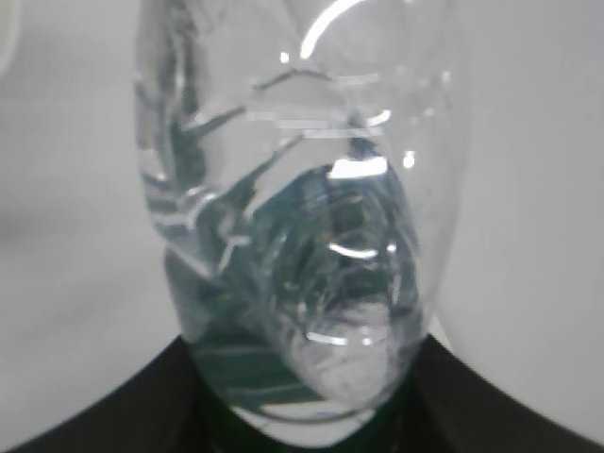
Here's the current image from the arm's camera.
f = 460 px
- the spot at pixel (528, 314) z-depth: 494mm.
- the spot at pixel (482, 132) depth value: 478mm.
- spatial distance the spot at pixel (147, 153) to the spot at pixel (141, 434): 267mm.
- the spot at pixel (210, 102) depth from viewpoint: 327mm.
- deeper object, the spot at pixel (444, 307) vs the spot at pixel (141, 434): The spot at pixel (444, 307).
